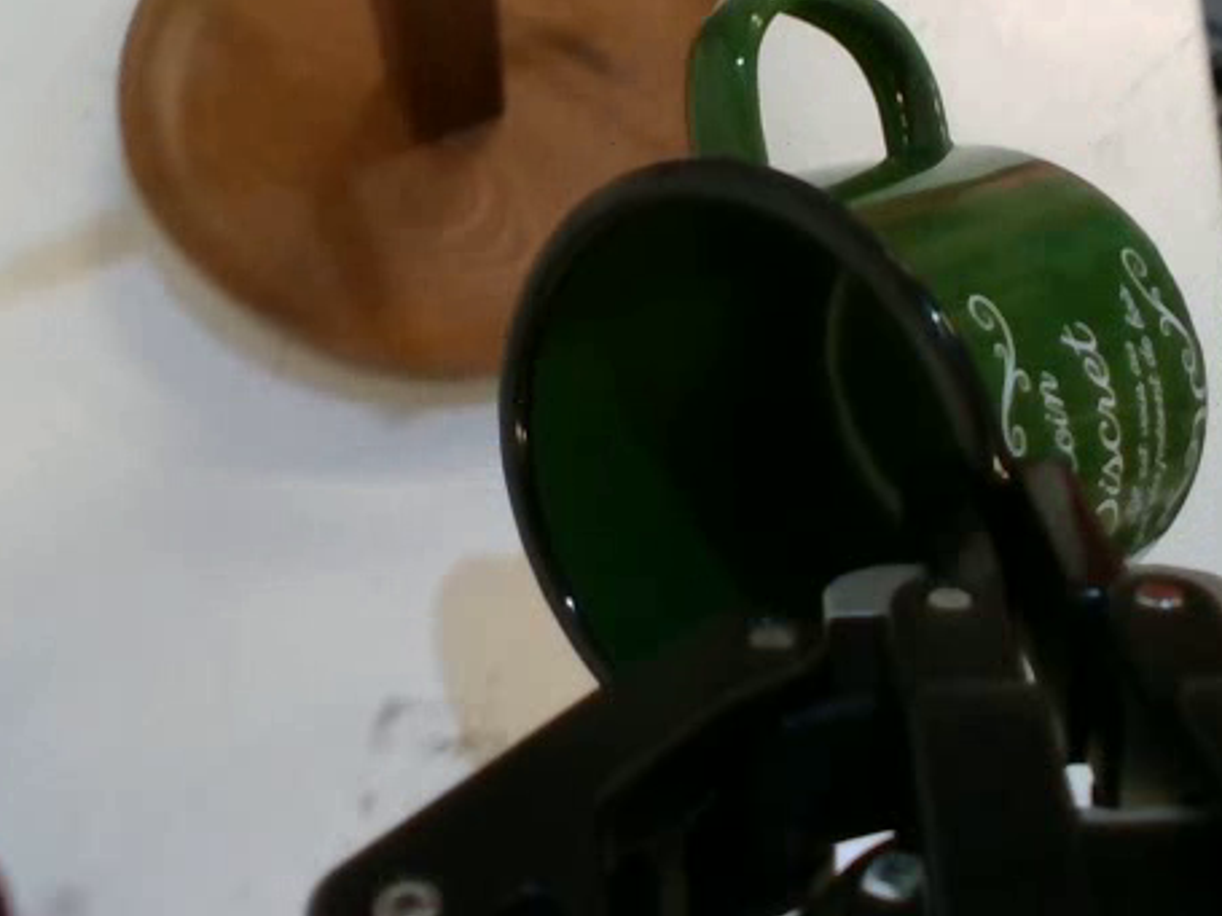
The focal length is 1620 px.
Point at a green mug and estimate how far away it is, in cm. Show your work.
Location: (769, 369)
Opposite edges: (507, 367), (1135, 223)
Span in pixels = sqrt((1135 - 507)^2 + (367 - 223)^2) = 644 px
True span ≈ 9.1 cm
Depth = focal length * true span / span in pixels = 1620 * 9.1 / 644 = 22.9 cm
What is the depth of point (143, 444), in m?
0.362
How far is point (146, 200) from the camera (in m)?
0.381
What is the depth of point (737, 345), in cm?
24.8
